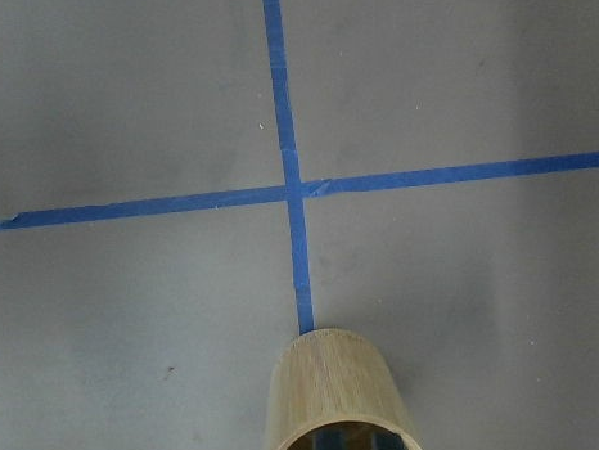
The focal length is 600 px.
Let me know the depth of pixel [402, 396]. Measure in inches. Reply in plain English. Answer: It's 15.8 inches away.
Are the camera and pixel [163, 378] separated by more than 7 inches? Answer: yes
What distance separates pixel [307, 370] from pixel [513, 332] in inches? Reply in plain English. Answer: About 6.1 inches.
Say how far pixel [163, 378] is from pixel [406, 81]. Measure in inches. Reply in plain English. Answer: The distance is about 9.8 inches.
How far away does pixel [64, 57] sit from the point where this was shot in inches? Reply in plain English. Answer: The camera is 14.5 inches from pixel [64, 57].
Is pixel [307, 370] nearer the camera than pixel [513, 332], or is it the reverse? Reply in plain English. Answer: That's pixel [307, 370].
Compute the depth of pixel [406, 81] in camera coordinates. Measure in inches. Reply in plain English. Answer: I'd say 14.6 inches.
